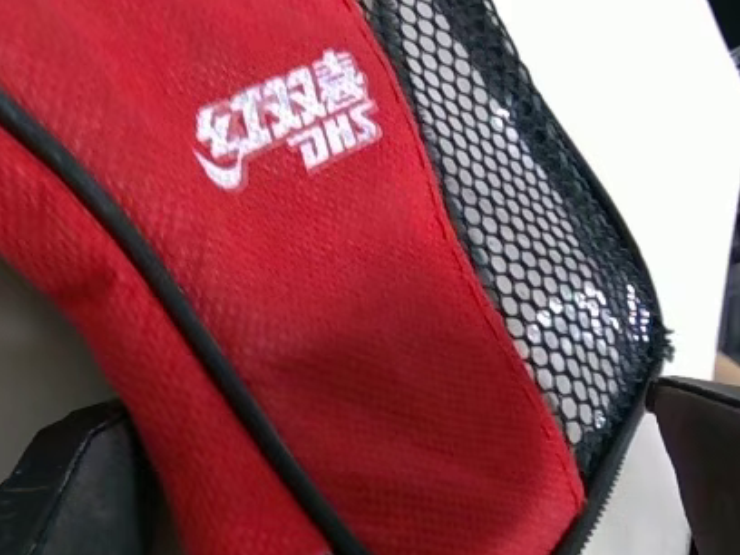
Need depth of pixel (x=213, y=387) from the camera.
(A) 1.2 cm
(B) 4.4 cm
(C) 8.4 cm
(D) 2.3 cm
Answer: C
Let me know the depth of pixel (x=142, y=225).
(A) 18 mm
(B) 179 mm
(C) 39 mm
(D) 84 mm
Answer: D
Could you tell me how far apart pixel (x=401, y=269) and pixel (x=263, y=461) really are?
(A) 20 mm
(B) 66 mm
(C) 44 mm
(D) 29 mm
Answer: C
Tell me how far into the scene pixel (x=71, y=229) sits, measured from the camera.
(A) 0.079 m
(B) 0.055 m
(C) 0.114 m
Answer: A
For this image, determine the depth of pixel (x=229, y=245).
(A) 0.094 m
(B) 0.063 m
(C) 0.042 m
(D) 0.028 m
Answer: A
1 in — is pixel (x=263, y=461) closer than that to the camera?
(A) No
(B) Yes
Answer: A
